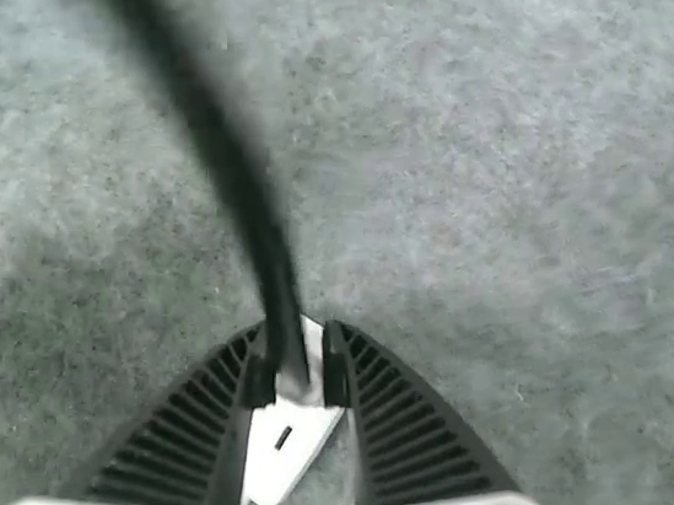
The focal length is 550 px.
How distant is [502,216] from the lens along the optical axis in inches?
7.21

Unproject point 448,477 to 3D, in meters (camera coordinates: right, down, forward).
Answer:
(0.017, 0.034, 0.086)

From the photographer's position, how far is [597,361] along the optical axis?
171 mm

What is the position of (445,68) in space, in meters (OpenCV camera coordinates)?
(0.038, -0.066, 0.197)

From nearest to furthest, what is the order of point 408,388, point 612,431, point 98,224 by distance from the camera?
point 408,388 < point 612,431 < point 98,224

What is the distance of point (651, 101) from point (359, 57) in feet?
0.334

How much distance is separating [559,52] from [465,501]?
0.170 metres

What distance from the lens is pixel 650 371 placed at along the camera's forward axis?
0.169 metres

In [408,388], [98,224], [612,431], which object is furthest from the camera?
[98,224]

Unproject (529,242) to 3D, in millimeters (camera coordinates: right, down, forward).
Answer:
(63, -3, 181)

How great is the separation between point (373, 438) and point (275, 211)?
10.7cm

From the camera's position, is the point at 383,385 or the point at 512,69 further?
the point at 512,69

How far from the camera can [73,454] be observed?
0.173 metres

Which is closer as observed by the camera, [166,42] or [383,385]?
[383,385]

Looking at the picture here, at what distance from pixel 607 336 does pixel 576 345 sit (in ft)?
0.033

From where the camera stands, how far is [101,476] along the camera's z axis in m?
0.080

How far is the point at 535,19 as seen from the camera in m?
0.199

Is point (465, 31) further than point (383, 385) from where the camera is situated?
Yes

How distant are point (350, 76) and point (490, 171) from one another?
6.0 cm

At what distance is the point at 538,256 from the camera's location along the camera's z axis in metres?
0.179

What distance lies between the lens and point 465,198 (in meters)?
0.185

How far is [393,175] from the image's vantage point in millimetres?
189

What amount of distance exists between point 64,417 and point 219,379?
97 millimetres
